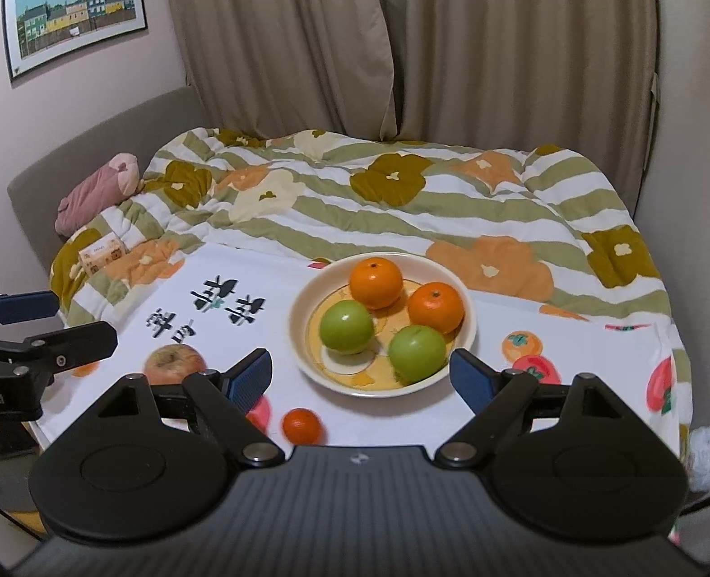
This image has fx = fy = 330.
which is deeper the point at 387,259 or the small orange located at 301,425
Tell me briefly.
It's the point at 387,259.

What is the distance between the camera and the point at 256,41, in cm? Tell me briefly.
116.6 cm.

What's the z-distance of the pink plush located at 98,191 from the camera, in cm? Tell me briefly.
About 89.3 cm from the camera.

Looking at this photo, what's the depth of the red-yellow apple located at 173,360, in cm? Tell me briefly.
That's 28.4 cm.

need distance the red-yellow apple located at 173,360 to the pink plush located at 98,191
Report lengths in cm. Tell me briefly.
103.2 cm or so.

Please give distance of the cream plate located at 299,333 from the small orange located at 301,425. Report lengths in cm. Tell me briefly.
My estimate is 11.3 cm.

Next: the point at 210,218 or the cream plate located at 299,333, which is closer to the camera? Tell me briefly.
That would be the cream plate located at 299,333.

